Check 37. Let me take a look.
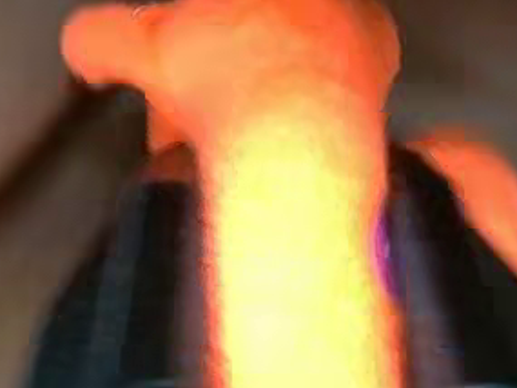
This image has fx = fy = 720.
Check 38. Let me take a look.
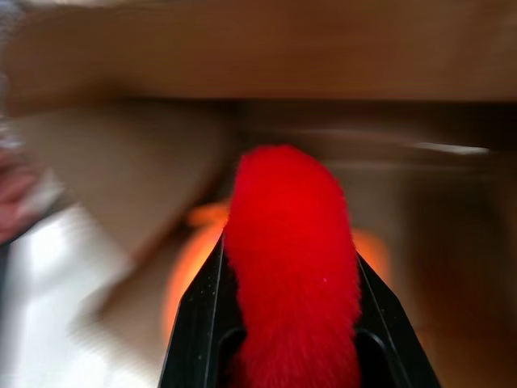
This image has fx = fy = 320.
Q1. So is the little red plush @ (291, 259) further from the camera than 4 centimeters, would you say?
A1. Yes.

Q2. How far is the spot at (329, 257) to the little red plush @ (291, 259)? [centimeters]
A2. 0.8 centimeters.

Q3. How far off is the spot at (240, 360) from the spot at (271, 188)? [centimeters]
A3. 3.5 centimeters.

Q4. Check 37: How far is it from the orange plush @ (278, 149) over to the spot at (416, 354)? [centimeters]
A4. 2.5 centimeters.

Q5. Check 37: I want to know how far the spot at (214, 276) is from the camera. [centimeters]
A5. 7.3 centimeters.

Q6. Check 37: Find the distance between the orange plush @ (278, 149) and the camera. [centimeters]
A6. 7.9 centimeters.

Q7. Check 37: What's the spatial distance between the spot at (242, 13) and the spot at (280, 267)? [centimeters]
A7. 3.6 centimeters.

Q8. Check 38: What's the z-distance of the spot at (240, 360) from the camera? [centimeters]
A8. 5.6 centimeters.

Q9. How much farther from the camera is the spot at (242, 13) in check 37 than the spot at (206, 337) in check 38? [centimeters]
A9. 3.6 centimeters.

